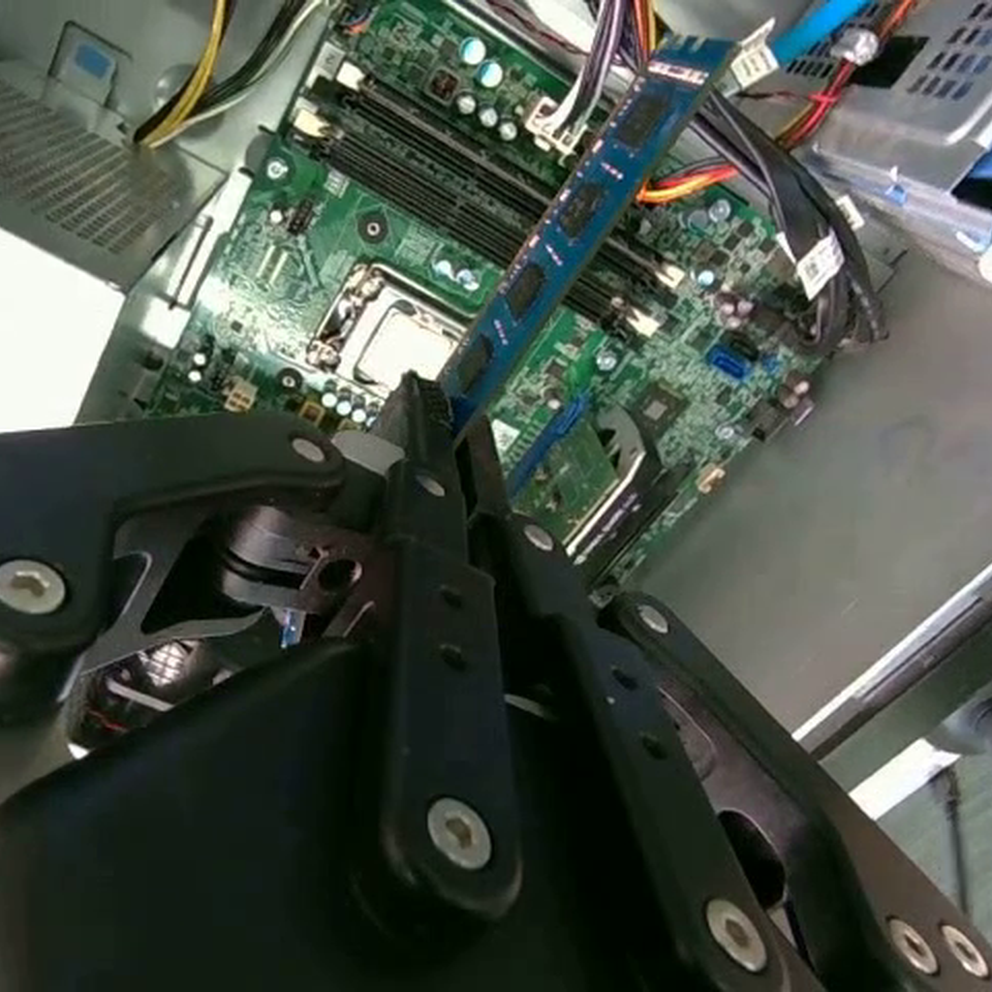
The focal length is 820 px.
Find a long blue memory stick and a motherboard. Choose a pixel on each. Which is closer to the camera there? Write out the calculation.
Long blue memory stick: at (683, 71), depth ~ 14.4 cm
Motherboard: at (412, 166), depth ~ 30.5 cm
Compare the depths: 14.4 < 30.5
Closer: long blue memory stick
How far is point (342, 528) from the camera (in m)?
0.12
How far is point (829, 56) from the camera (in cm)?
25.8
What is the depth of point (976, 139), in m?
0.19
